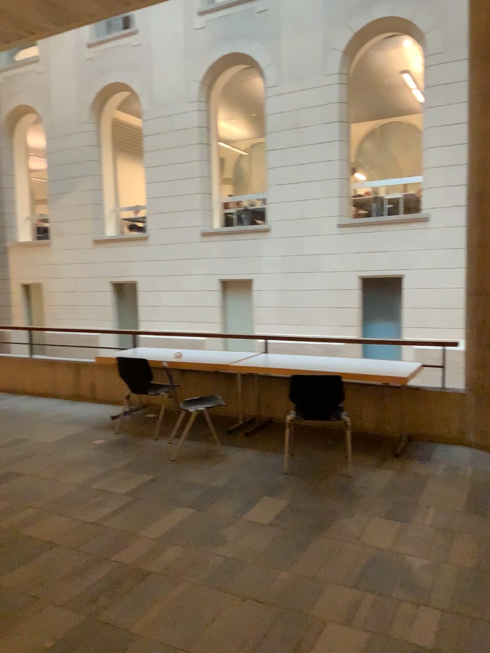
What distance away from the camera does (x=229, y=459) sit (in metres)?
4.72

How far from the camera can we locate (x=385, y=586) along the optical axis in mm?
2736

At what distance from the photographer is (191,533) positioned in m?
3.36

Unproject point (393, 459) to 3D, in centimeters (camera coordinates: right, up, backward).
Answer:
(124, -114, -459)

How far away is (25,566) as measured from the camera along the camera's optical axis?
3.00m

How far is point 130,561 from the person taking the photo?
303 cm

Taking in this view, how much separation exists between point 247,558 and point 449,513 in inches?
56.6

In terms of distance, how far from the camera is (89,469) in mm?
4492

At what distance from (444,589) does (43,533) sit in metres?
2.35

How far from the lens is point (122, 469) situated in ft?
14.7

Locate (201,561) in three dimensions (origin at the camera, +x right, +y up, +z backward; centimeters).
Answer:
(-25, -132, -302)

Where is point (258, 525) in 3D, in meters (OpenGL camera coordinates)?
(0.07, -1.28, -3.44)

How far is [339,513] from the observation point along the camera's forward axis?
11.8 ft

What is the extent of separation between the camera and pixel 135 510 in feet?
12.1
